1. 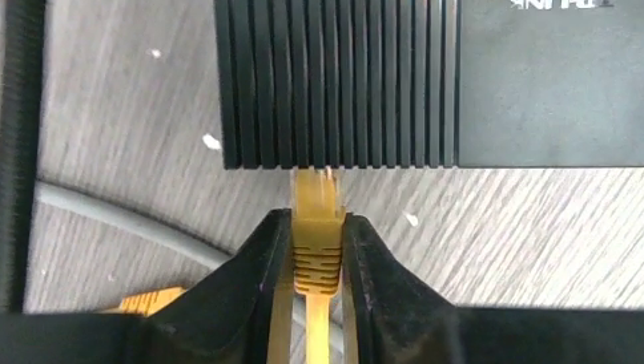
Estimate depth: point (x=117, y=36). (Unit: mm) 158
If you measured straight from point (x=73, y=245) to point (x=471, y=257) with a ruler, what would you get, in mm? 125
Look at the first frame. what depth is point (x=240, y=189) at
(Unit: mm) 171
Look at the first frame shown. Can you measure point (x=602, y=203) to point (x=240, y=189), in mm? 102
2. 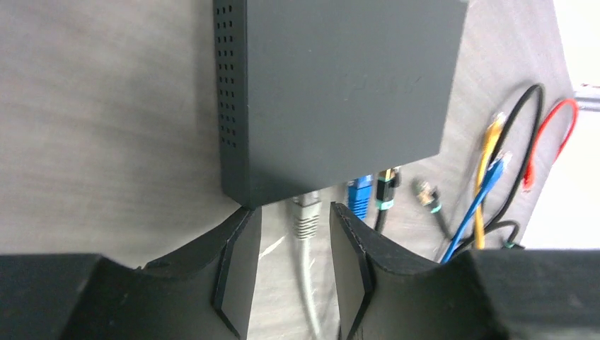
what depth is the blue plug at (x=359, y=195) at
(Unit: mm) 194
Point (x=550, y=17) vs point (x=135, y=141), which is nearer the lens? point (x=135, y=141)
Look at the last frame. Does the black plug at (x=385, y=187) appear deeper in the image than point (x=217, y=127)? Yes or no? Yes.
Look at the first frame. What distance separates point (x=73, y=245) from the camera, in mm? 187
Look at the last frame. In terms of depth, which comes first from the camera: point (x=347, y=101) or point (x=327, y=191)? point (x=347, y=101)
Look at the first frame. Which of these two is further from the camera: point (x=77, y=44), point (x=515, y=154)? point (x=77, y=44)
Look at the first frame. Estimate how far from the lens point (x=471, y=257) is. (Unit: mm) 169
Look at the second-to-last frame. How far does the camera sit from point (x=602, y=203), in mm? 157
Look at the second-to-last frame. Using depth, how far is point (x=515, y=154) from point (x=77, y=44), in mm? 121
